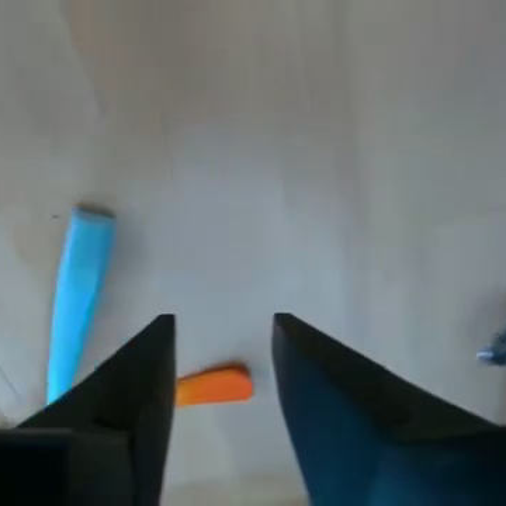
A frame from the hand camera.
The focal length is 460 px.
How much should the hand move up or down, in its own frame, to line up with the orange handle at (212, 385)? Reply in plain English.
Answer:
You'd move 53 mm down.
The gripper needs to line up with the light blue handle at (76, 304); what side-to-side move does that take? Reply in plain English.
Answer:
47 mm left, approximately.
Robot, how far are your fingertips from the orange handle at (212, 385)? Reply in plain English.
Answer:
The gap is 75 mm.
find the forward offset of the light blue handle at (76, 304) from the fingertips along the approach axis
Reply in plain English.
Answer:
Around 42 mm to go.
